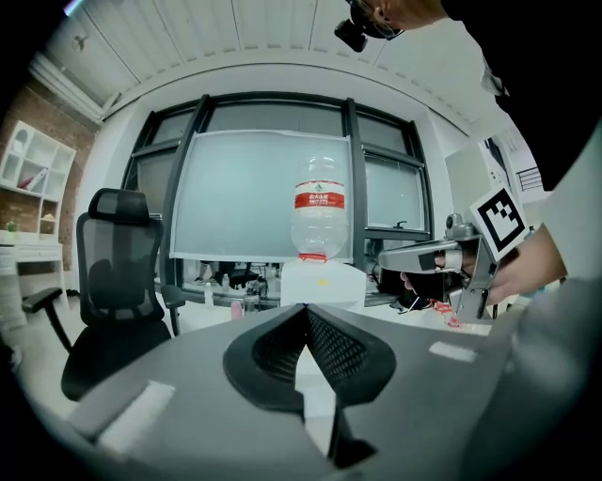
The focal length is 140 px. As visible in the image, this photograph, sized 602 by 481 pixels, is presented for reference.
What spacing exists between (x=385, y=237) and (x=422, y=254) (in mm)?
1183

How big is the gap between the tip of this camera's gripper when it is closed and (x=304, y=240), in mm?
421

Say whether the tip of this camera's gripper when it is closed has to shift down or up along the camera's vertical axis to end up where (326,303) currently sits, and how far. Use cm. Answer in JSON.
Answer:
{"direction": "down", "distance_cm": 16.9}

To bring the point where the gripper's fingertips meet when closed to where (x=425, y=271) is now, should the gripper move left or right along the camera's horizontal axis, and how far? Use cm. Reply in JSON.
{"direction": "right", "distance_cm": 14.1}

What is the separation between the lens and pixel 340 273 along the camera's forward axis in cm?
45.6

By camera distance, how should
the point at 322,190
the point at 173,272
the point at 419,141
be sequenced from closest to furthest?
the point at 322,190 → the point at 173,272 → the point at 419,141

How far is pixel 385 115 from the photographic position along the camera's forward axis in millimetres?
1270

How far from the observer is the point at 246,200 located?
111.8cm

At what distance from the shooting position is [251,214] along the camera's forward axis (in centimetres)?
112.0

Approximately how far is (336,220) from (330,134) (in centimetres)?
127.7

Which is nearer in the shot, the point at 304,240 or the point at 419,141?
the point at 304,240

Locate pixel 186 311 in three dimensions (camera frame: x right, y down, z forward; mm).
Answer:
(-851, 546, 801)

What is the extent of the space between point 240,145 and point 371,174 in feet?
4.171

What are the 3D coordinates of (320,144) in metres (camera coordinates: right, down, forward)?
(0.166, -0.883, 1.198)

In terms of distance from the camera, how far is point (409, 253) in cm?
15.1

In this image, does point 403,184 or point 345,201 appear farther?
point 403,184

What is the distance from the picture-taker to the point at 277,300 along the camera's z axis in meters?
1.121

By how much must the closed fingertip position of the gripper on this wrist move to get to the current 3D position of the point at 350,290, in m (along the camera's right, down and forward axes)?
(0.154, 0.130, 0.344)

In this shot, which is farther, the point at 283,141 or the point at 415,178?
the point at 415,178

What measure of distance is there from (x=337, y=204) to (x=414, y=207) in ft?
4.433

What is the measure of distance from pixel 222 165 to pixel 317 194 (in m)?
1.099

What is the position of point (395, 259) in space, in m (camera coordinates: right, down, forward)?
(0.123, 0.030, 0.168)

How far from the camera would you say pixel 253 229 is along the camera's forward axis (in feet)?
3.669

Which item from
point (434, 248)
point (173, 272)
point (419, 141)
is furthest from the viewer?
point (419, 141)

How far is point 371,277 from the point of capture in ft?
4.195

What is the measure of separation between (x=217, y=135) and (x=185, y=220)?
0.879m

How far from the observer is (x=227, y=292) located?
3.813 feet
